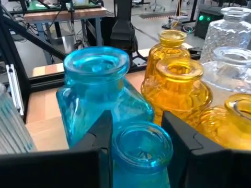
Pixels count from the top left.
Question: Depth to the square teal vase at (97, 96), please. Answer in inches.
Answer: Around 4.7 inches.

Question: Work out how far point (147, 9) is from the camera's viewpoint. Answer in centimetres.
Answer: It's roughly 486.9 centimetres from the lens.

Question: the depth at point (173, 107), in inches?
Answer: I'd say 6.4 inches.

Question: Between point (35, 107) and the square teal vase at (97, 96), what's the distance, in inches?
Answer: Around 18.5 inches, point to point.

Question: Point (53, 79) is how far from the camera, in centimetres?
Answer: Its depth is about 58.8 centimetres.

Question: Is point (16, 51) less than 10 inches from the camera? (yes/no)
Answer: no

